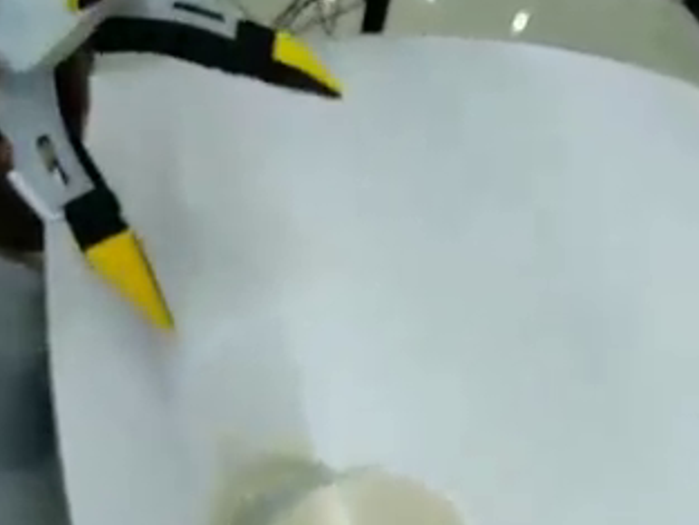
Query: please estimate depth for the surface at (119, 354)
Result: The depth is 303 millimetres.
Query: please estimate depth for the surface at (88, 195)
Result: The depth is 172 millimetres.
Query: please estimate depth for the surface at (376, 470)
Result: The depth is 305 millimetres.
Query: please estimate depth for the surface at (146, 383)
Result: The depth is 298 millimetres.
Query: please estimate depth for the surface at (121, 179)
Result: The depth is 361 millimetres.
Query: please estimate depth for the surface at (298, 70)
Result: The depth is 239 millimetres.
Query: Guess how far the surface at (463, 436) is from the lens.
Result: Roughly 327 millimetres from the viewpoint.
